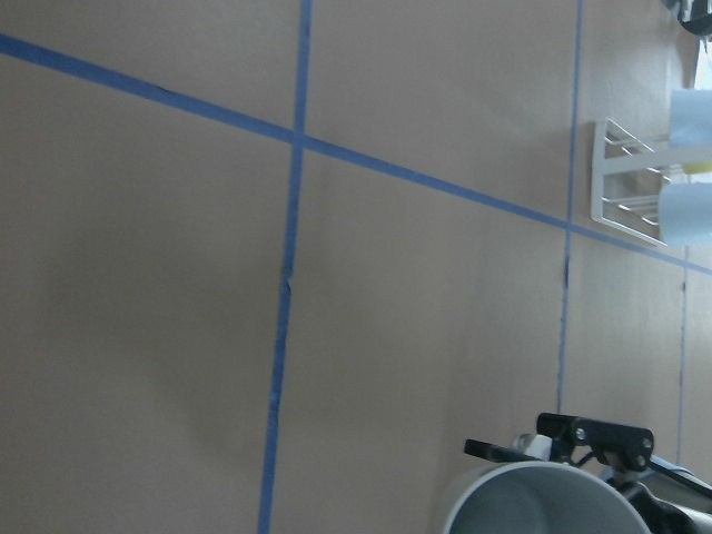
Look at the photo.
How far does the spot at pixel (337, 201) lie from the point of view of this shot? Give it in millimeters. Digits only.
401
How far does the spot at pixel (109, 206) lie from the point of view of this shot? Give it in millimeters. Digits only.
295
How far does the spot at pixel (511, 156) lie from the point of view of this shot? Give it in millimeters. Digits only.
551
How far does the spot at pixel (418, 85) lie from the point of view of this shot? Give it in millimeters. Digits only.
458
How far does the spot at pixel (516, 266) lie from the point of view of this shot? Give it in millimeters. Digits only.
558
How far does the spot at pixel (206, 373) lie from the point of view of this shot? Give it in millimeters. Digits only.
333
